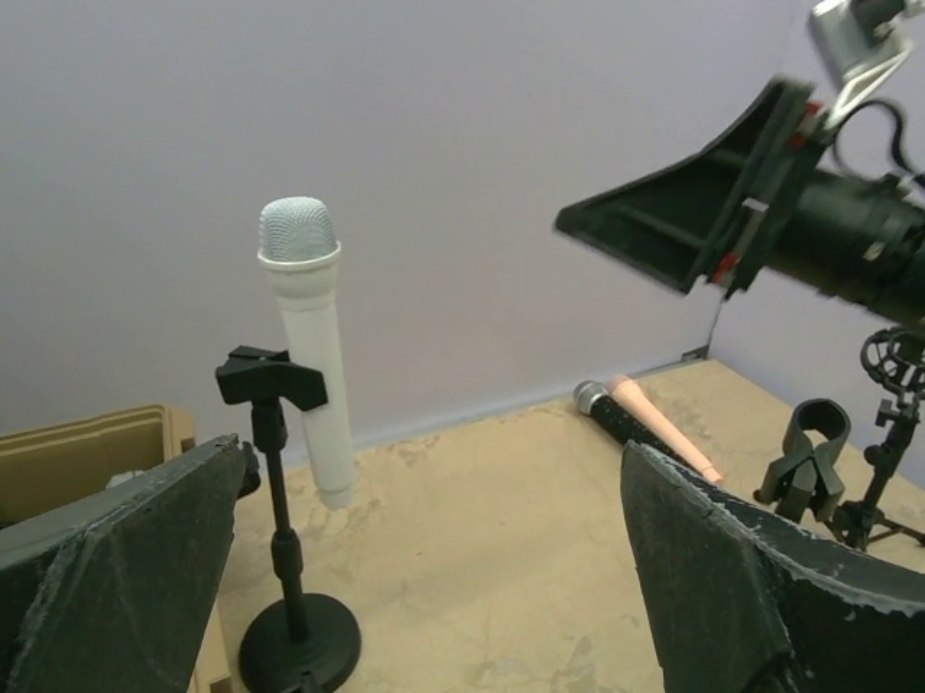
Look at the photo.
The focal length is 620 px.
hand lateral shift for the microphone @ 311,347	3.6 inches left
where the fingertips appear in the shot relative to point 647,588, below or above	above
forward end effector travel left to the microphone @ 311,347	7.4 inches
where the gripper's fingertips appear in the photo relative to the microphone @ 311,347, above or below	below
